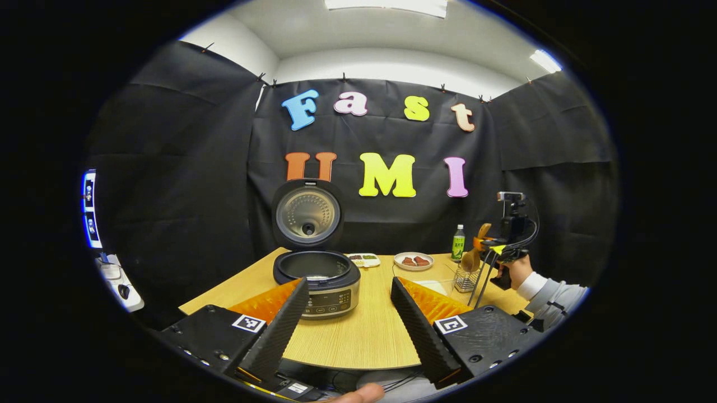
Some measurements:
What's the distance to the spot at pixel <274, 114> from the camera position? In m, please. Around 0.981 meters.
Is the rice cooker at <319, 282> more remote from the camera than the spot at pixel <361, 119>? no
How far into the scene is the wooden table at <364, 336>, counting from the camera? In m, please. The depth is 0.302 meters.
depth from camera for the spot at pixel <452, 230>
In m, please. 1.031 meters or so.
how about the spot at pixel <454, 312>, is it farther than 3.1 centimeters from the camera yes
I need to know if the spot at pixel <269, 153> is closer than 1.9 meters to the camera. yes
